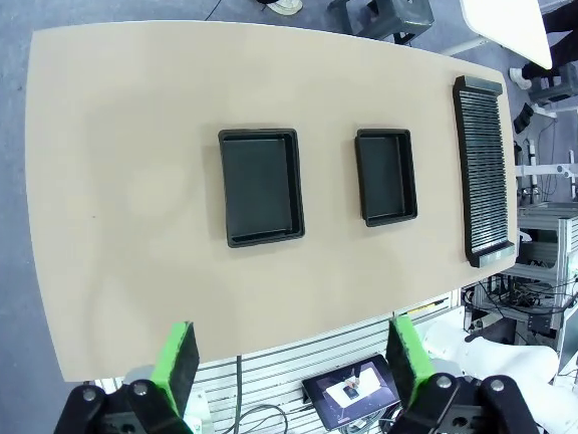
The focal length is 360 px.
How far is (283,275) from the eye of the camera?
652mm

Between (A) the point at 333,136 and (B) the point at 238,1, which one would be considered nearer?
(A) the point at 333,136

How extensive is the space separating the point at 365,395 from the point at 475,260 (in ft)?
1.432

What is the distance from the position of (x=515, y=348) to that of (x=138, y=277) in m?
0.903

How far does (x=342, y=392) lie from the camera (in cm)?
81.7

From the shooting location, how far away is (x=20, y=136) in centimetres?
111.1

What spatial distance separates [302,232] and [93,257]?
353 millimetres

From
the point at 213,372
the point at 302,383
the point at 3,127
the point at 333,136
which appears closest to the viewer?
the point at 333,136

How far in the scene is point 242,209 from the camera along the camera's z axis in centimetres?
61.1

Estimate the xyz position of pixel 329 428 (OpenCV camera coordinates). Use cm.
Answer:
(9.3, 48.8, 73.5)

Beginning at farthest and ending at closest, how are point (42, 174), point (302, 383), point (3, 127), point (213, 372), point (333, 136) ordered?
point (3, 127), point (302, 383), point (213, 372), point (333, 136), point (42, 174)

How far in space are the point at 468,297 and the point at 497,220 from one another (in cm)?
140.2

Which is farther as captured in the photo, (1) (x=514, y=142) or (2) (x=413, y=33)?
(1) (x=514, y=142)

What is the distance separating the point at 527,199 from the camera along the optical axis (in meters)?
2.513

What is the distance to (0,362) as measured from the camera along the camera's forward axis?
109.6 cm

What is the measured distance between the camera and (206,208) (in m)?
0.586

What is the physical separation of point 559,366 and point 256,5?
2.400 meters

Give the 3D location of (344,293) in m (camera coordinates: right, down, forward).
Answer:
(0.111, 0.154, 0.708)

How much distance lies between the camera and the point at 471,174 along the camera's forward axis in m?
0.820

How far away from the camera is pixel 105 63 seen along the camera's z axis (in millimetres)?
498

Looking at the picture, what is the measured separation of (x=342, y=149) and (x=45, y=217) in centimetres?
54.5

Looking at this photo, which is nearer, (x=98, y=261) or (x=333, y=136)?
(x=98, y=261)

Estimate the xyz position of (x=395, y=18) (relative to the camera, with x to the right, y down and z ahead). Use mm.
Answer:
(452, -842, 1331)
